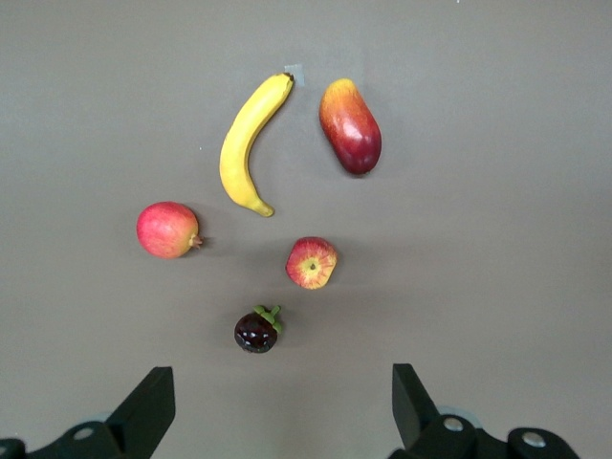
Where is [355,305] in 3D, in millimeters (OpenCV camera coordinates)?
(69, 107, 555)

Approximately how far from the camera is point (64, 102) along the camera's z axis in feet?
1.67

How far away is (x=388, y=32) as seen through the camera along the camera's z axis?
0.48 meters

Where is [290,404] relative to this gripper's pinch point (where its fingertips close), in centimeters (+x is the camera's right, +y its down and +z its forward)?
(-2.0, 21.1, 42.9)

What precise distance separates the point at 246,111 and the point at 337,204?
6.84 inches

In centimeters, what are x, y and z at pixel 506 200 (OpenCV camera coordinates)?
(27.6, -4.7, 51.5)

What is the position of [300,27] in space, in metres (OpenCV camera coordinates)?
(-0.011, -0.269, 0.480)

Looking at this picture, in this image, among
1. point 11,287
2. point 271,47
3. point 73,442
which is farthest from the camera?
point 11,287

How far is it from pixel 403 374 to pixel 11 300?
2.168ft

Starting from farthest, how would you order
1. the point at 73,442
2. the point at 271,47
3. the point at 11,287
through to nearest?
the point at 11,287
the point at 271,47
the point at 73,442

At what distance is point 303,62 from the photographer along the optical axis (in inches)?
19.22

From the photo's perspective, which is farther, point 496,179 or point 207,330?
point 207,330

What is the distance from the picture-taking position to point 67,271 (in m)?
0.56

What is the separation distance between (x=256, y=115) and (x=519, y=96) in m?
0.35

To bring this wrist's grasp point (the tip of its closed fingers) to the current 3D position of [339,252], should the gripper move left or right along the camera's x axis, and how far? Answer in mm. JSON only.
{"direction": "right", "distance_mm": 55}

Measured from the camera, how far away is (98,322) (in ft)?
1.89

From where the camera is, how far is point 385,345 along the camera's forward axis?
22.28 inches

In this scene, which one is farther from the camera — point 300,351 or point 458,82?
point 300,351

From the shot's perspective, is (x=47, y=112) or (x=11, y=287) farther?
(x=11, y=287)

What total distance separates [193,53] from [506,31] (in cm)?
40.8

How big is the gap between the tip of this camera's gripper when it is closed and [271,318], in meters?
0.37

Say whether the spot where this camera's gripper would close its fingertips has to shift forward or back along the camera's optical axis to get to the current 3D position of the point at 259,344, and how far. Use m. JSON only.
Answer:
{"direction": "forward", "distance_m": 0.354}

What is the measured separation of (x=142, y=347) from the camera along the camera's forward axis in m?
0.58

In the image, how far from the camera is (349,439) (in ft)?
1.98

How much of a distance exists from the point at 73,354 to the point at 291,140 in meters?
0.48

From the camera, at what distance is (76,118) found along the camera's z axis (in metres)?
0.51

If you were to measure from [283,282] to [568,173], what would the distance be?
427mm
